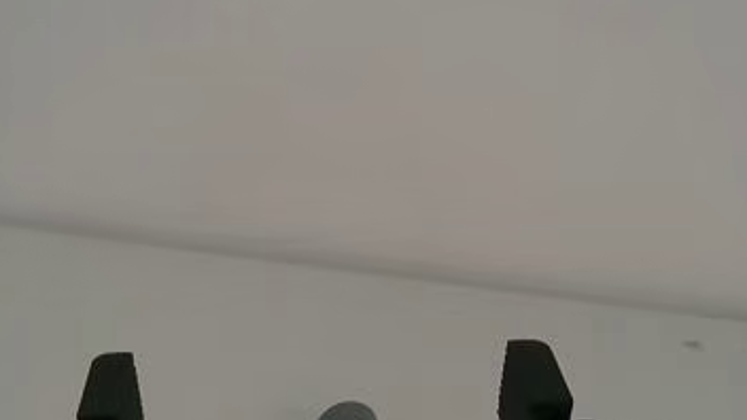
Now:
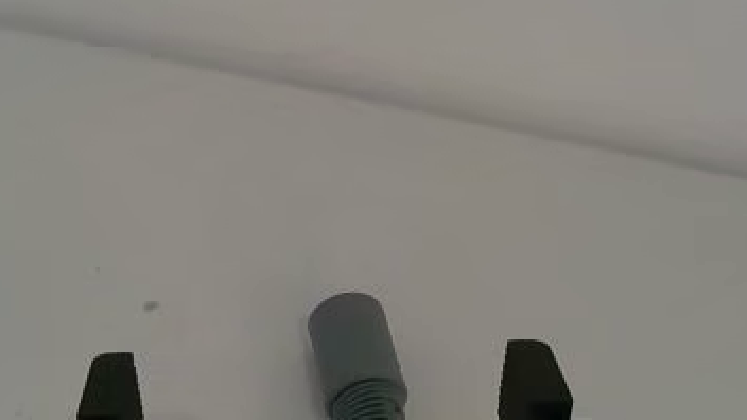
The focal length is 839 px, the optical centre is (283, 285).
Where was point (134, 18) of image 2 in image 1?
[153, 213]
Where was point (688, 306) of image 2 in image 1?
[626, 405]
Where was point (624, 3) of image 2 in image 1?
[543, 175]
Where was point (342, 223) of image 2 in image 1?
[335, 360]
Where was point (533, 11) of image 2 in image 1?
[473, 186]
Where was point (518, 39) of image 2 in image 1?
[465, 208]
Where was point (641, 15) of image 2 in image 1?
[558, 183]
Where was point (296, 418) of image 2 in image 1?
out of view
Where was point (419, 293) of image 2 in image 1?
[403, 409]
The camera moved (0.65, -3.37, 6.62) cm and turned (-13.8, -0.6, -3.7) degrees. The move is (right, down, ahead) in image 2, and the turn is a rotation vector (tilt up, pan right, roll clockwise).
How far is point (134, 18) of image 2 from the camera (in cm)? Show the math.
Same point in image 1: (153, 213)
Lens distortion: small
Corrected for the turn = (153, 213) rotated by (13.8, 0.6, 3.7) degrees = (167, -7)
Parallax in x = 167 - 134 = 33 px
Pixels from centre = 167 - 283 = -116 px
Depth = (focal length * move right - pixels from centre * move ahead) / parallax = (839 * 0.65 - (-116) * 6.62) / 33 = (545.35 - (-767.92)) / 33 = 1313.27 / 33 = 39.8 cm
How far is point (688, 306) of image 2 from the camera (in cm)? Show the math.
Same point in image 1: (626, 405)
Lens distortion: small
Corrected for the turn = (626, 405) rotated by (13.8, 0.6, 3.7) degrees = (631, 224)
Parallax in y = 224 - 306 = -82 px
Pixels from centre = 224 - 285 = -61 px
Depth = (focal length * move down - pixels from centre * move ahead) / parallax = (839 * (-3.37) - (-61) * 6.62) / (-82) = (-2827.43 - (-403.82)) / (-82) = -2423.61 / (-82) = 29.6 cm
